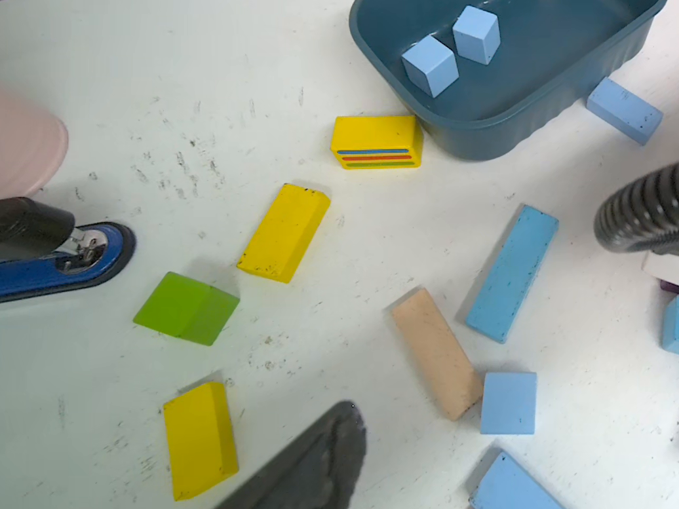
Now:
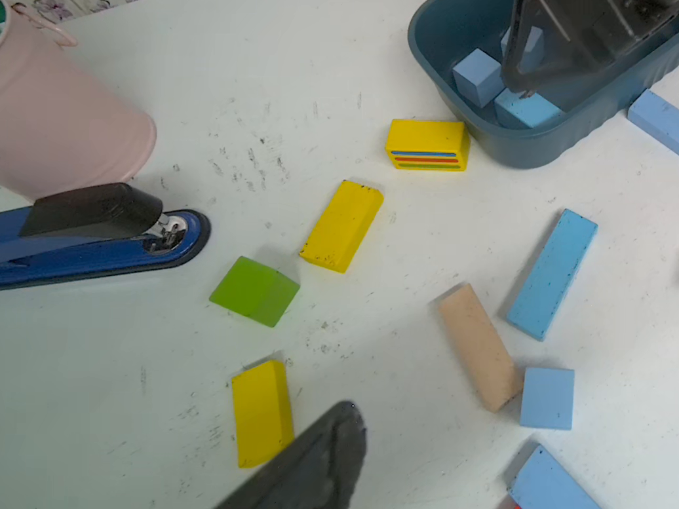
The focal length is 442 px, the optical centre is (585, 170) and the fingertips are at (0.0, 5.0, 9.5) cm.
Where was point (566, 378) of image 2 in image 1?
[528, 381]
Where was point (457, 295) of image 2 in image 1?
[412, 300]
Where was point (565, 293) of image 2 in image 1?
[526, 292]
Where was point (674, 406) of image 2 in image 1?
[639, 401]
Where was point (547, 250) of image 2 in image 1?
[506, 248]
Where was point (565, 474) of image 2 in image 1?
[529, 479]
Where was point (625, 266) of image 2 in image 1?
[587, 261]
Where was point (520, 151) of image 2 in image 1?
[475, 144]
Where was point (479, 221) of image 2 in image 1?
[434, 221]
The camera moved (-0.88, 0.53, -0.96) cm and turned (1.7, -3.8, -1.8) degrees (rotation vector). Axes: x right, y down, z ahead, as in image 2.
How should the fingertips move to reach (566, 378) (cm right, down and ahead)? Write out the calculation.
In image 1: (528, 381)
Lens distortion: small
Without the rotation = (528, 381) rotated by (-1.7, 3.8, 1.8) degrees = (550, 394)
Disparity in x = 550 - 566 = -16 px
Pixels from centre = 550 - 585 = -35 px
Depth = (focal length · move right - pixels from centre · move ahead) / disparity = (442 · (-0.88) - (-35) · (-0.96)) / (-16) = (-388.96 - 33.6) / (-16) = -422.56 / (-16) = 26.4 cm
Right of the camera ≈ -1.1 cm
Down from the camera ≈ 11.6 cm
Offset = (right, down, depth) - fingertips = (-1.1, 11.6, 26.4) - (0.0, 5.0, 9.5) = (-1.1, 6.6, 16.9) cm
If I closed now, would that point be between the fingertips? no
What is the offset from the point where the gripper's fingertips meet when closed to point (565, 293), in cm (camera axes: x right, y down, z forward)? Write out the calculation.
In image 1: (526, 292)
Lens distortion: small
Without the rotation = (526, 292) rotated by (-1.7, 3.8, 1.8) degrees = (551, 304)
Disparity in x = 551 - 565 = -14 px
Pixels from centre = 551 - 585 = -34 px
Depth = (focal length · move right - pixels from centre · move ahead) / disparity = (442 · (-0.88) - (-34) · (-0.96)) / (-14) = (-388.96 - 32.64) / (-14) = -421.6 / (-14) = 30.1 cm
Right of the camera ≈ -1.4 cm
Down from the camera ≈ 7.8 cm
Offset = (right, down, depth) - fingertips = (-1.4, 7.8, 30.1) - (0.0, 5.0, 9.5) = (-1.4, 2.8, 20.6) cm
If I closed now, would that point be between the fingertips? no
